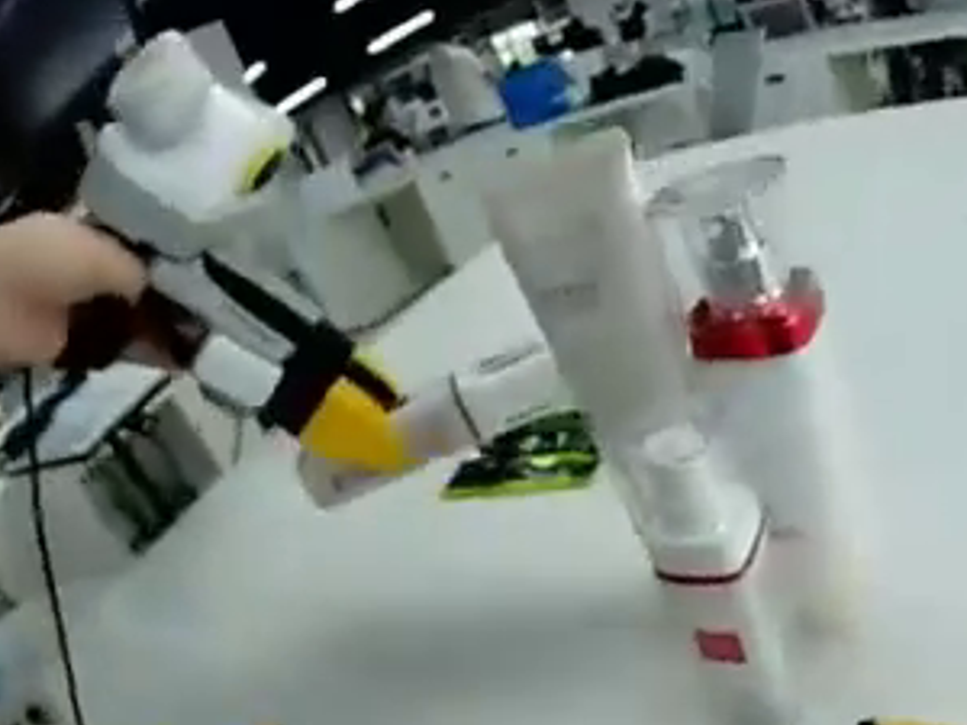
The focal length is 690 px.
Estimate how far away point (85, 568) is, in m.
1.382
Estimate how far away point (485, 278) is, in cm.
85.2
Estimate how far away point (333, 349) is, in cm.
29.5
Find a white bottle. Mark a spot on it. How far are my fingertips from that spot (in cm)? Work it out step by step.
Where the fingertips would meet: at (630, 716), depth ≈ 12.8 cm
White bottle: at (701, 520), depth ≈ 17.2 cm
Ahead = object depth − fingertip depth = 17.2 − 12.8 = 4.4 cm
Right of the fingertips ≈ 2.1 cm
Down from the fingertips ≈ -3.4 cm
Straight-line distance = √(ahead² + right² + down²) = √(4.4² + 2.1² + (-3.4)²) = 5.9 cm
